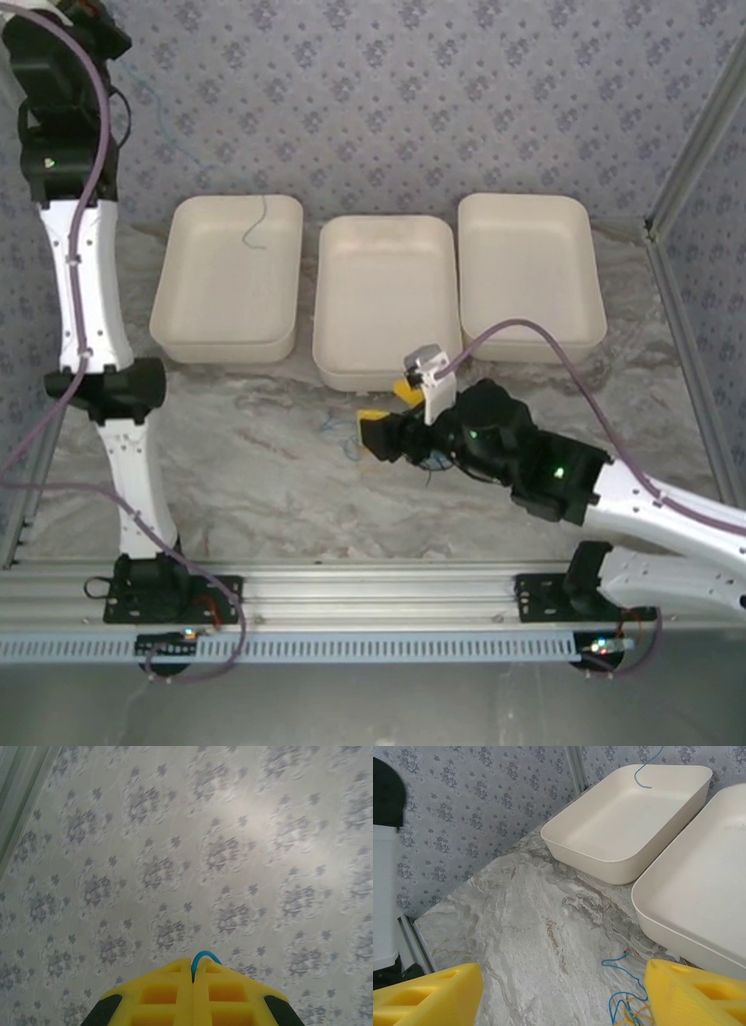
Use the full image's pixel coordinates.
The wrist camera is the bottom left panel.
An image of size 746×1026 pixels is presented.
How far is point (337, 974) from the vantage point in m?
0.308

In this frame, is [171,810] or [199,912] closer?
[171,810]

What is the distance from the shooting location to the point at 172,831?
0.946 ft

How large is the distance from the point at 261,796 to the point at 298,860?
0.091 m

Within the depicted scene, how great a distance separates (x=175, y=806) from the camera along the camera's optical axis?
0.927 feet

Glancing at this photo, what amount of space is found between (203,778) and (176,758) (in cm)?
4.0

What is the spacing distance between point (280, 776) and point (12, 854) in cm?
36.1

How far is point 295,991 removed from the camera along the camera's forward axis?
31.6 centimetres

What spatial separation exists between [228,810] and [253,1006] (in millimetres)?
255

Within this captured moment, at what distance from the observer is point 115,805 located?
287 mm

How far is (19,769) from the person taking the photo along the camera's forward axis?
266 millimetres

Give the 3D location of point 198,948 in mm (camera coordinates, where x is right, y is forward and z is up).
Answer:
(12, 314, -86)

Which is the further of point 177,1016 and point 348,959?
point 348,959

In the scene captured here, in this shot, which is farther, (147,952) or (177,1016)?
(147,952)

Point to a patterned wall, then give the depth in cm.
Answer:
[175,834], 28.9 cm

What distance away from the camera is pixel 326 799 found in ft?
0.886

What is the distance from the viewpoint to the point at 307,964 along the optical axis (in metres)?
0.308

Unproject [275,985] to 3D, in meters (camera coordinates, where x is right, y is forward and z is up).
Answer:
(0.120, 0.316, -0.138)

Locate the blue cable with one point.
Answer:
(202,953)
